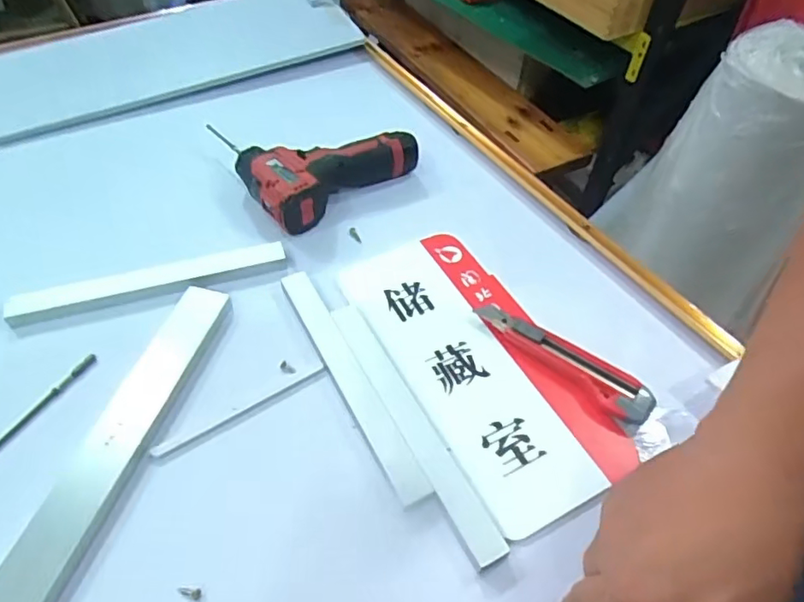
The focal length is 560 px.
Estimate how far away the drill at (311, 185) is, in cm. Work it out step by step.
Edge pixels: (210, 131), (415, 137)
True size ≈ 22.8 cm
Size in pixels = √((415 − 210)² + (137 − 131)²) = 205 px
Depth = focal length × true size ÷ size in pixels = 560 × 22.8 ÷ 205 = 62.3 cm
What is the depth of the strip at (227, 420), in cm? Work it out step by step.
Edge pixels: (151, 458), (322, 364)
True size ≈ 15.6 cm
Size in pixels = √((322 − 151)² + (458 − 364)²) = 195 px
Depth = focal length × true size ÷ size in pixels = 560 × 15.6 ÷ 195 = 44.8 cm
